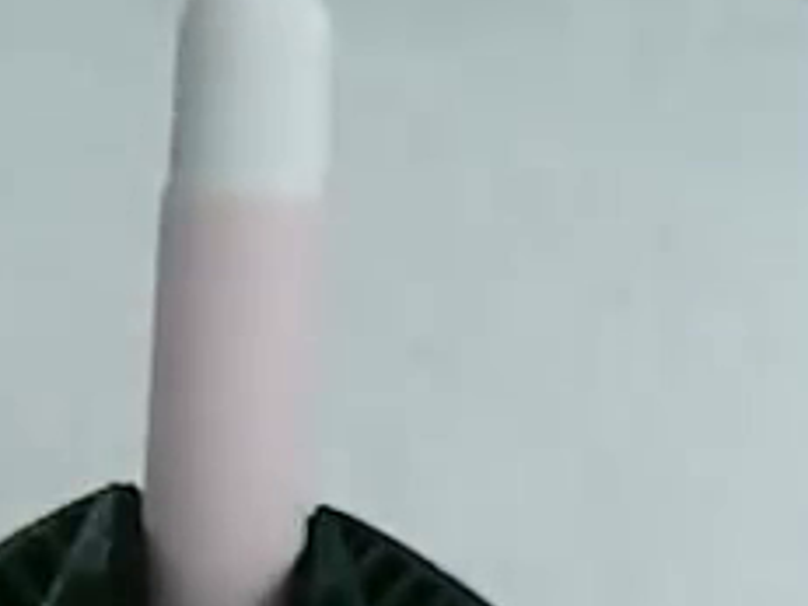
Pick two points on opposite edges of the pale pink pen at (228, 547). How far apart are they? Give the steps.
Physical size ~ 1.2 cm
Endpoints: (148, 543), (295, 551)
Apparent size = sqrt((295 - 148)**2 + (551 - 543)**2) = 147 px
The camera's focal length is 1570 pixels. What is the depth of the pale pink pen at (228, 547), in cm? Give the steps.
Distance = focal length * physical size / apparent size = 1570 * 1.2 / 147 = 12.8 cm
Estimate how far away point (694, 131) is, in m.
0.361
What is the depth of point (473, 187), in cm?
34.4
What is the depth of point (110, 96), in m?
0.332
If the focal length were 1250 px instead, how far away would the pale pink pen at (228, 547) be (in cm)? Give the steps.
Distance = focal length * physical size / apparent size = 1250 * 1.2 / 147 = 10.2 cm
